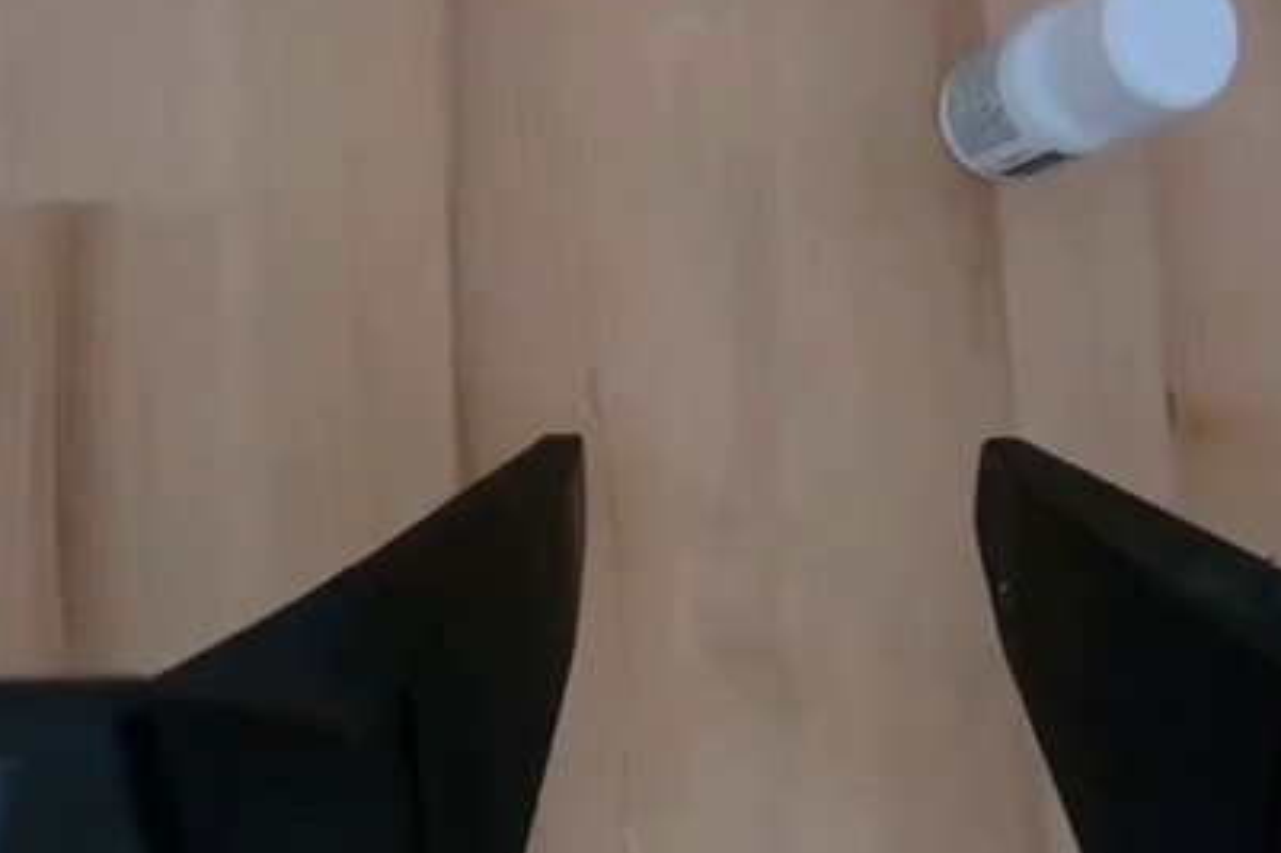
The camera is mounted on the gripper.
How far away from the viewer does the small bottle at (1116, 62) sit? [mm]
206 millimeters

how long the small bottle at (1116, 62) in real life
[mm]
72 millimeters

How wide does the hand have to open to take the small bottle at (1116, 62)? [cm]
3.2 centimeters

